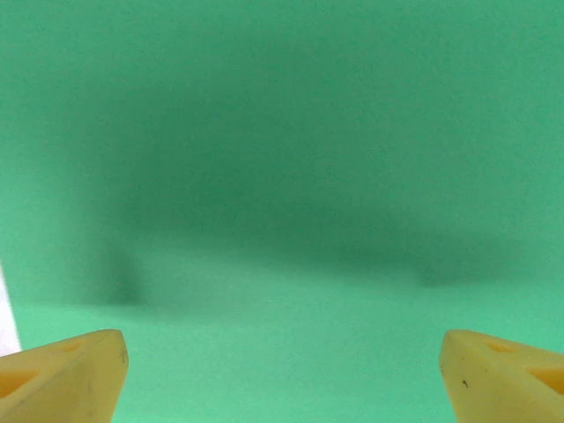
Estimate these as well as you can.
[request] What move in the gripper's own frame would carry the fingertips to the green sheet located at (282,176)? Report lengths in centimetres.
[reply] left 0.0 centimeters; up 3.9 centimeters; forward 2.5 centimeters
